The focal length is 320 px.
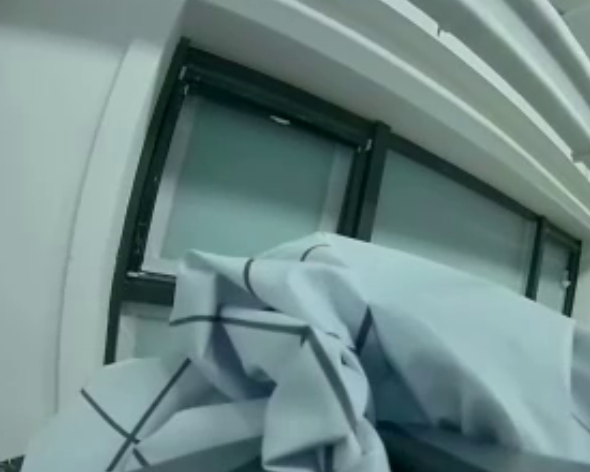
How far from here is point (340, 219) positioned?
1.447 metres

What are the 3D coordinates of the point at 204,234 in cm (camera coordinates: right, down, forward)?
(-34.3, -0.6, 123.4)

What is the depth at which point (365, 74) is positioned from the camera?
1.091m

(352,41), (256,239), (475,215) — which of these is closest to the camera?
(352,41)

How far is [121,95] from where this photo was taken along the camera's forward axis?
79.5cm

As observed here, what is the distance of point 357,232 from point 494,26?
3.137 ft

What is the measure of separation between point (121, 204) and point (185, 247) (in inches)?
13.79

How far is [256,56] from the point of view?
1.131m

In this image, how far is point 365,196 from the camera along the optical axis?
54.69 inches

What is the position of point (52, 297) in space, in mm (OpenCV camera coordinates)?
(-622, 144, 740)

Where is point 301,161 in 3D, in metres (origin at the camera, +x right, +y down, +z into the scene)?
(0.024, -0.317, 1.374)

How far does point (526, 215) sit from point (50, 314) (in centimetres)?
268.4

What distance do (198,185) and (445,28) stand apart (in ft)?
3.439

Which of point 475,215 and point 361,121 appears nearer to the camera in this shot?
point 361,121

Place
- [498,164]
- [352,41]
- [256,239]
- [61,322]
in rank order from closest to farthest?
[61,322]
[352,41]
[256,239]
[498,164]

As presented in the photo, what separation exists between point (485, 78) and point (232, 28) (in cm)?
101.6

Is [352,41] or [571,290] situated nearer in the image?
[352,41]

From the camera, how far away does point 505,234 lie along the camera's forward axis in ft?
6.377

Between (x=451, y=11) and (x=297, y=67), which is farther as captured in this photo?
(x=297, y=67)

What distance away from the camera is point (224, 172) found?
1.253 meters

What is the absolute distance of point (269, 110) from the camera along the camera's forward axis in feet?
4.103

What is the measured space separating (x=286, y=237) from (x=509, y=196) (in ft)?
5.208

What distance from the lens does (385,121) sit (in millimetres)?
1389
